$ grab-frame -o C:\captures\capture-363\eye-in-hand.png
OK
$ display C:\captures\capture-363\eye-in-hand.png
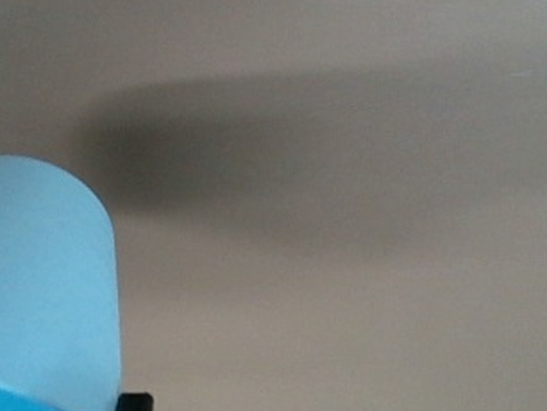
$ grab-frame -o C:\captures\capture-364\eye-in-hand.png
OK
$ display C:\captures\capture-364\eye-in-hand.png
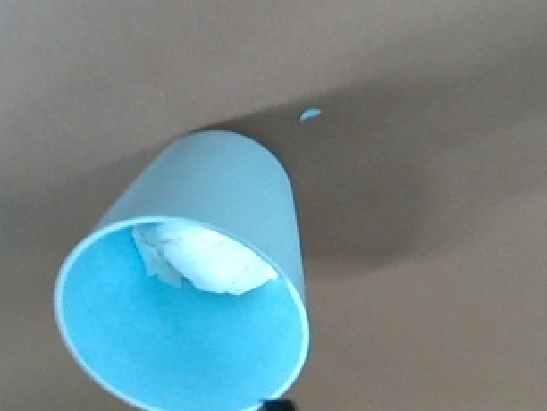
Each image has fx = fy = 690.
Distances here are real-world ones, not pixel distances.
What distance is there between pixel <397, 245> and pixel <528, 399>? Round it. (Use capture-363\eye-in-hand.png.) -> 11 centimeters
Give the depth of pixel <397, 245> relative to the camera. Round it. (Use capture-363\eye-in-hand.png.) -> 26 centimeters
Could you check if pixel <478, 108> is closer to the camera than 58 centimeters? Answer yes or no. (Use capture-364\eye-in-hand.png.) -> Yes
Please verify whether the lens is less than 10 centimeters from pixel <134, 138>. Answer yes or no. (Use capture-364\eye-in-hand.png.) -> No
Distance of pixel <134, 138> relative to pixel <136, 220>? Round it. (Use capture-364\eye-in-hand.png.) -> 10 centimeters
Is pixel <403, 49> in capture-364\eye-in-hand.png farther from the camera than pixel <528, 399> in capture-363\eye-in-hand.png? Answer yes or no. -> No
